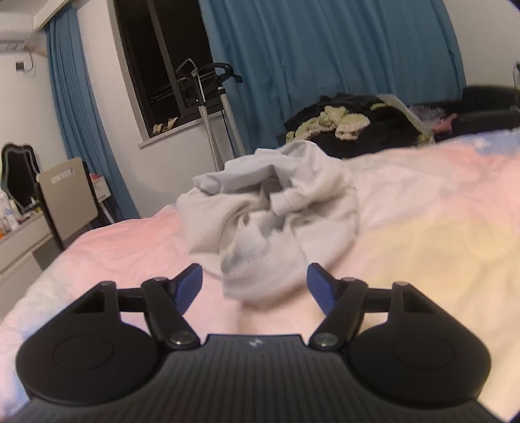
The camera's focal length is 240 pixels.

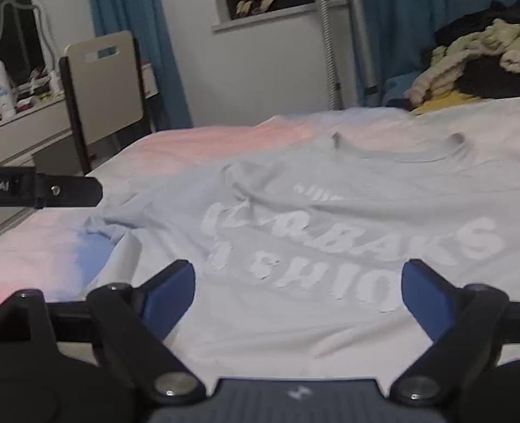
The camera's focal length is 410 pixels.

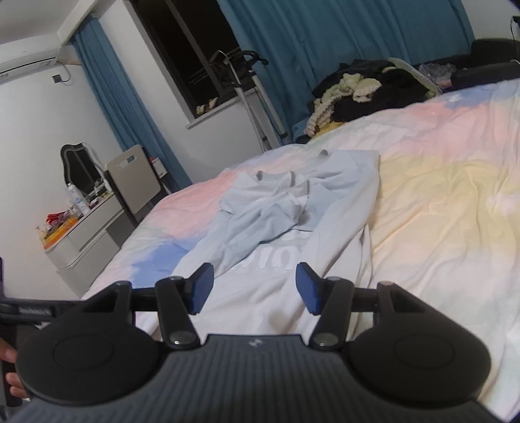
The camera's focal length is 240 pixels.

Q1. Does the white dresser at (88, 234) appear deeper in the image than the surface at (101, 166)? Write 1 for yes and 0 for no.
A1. 0

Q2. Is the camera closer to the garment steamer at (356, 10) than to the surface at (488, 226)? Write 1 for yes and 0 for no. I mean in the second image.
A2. 0

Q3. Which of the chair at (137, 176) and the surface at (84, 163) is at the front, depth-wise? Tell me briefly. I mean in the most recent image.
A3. It's the chair at (137, 176).

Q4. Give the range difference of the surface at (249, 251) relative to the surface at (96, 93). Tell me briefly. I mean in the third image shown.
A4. Roughly -1327 mm.

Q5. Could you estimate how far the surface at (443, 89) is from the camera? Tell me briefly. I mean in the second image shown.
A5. Maybe 1203 mm.

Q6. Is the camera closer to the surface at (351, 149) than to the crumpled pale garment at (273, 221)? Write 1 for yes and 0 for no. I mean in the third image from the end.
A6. 0

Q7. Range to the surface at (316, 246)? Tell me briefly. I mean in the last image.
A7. 259 mm from the camera.

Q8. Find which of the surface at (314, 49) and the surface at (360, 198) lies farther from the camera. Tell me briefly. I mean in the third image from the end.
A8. My answer is the surface at (314, 49).

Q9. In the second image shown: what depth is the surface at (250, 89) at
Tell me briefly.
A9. Close to 1893 mm.

